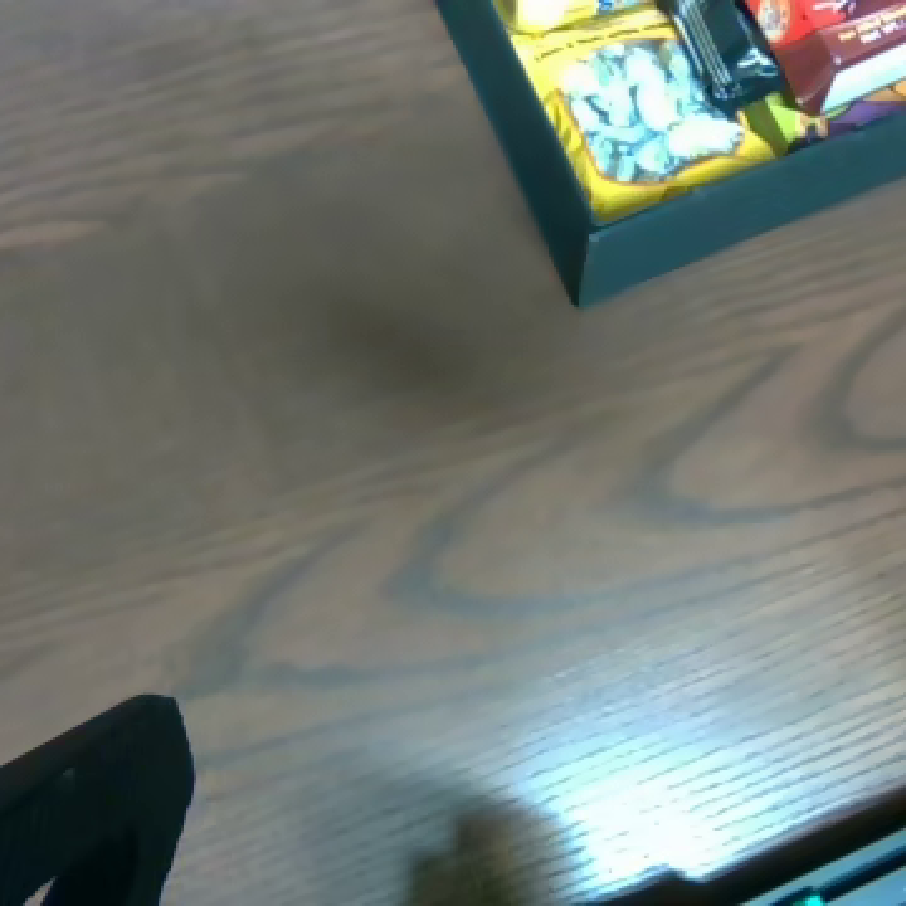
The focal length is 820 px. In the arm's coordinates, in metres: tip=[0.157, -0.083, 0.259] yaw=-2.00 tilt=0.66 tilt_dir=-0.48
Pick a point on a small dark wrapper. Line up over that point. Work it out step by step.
Small dark wrapper: pixel (726, 46)
Spot straight below the gripper: (529, 654)
Gap right in the image ~ 0.082 m
Gap up in the image ~ 0.263 m
Image right, in the arm's axes = (cos(yaw), sin(yaw)) = (cos(-2.00), sin(-2.00)) = (-0.416, -0.909)
Image up, in the arm's axes = (-sin(yaw), cos(yaw)) = (0.909, -0.416)
Move = gap right * image right + gap up * image up = 0.082 * (-0.416, -0.909) + 0.263 * (0.909, -0.416) = (0.205, -0.184) m
Goal = tip + move = (0.157, -0.083) + (0.205, -0.184) = (0.362, -0.267) m
Length of the move = sqrt(0.205**2 + (-0.184)**2) = 0.275 m
Lined up before the move (within 0.02 m)? 0.275 >= 0.02, so no
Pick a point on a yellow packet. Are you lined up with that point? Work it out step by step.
Yellow packet: pixel (653, 142)
Spot straight below the gripper: (529, 654)
Gap right in the image ~ 0.051 m
Gap up in the image ~ 0.225 m
Image right, in the arm's axes = (cos(yaw), sin(yaw)) = (cos(-2.00), sin(-2.00)) = (-0.416, -0.909)
Image up, in the arm's axes = (-sin(yaw), cos(yaw)) = (0.909, -0.416)
Move = gap right * image right + gap up * image up = 0.051 * (-0.416, -0.909) + 0.225 * (0.909, -0.416) = (0.183, -0.140) m
Goal = tip + move = (0.157, -0.083) + (0.183, -0.140) = (0.340, -0.223) m
Length of the move = sqrt(0.183**2 + (-0.140)**2) = 0.230 m
Lined up (within 0.02 m)? 0.230 >= 0.02, so no
